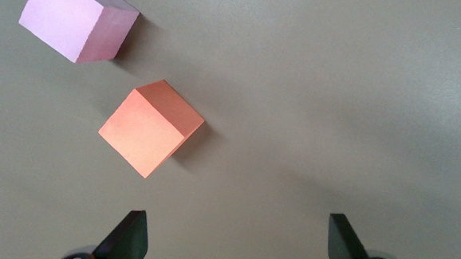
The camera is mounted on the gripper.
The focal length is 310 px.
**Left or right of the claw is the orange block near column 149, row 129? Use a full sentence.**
The orange block near column 149, row 129 lies to the gripper's left.

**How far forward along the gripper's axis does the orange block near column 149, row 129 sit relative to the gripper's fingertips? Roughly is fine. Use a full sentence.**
The fingertips would draw level with the orange block near column 149, row 129 after a forward move of 11cm.

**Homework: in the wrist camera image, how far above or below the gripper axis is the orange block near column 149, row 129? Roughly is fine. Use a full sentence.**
To line the gripper up with the orange block near column 149, row 129 in its own frame, it must move 4cm up.

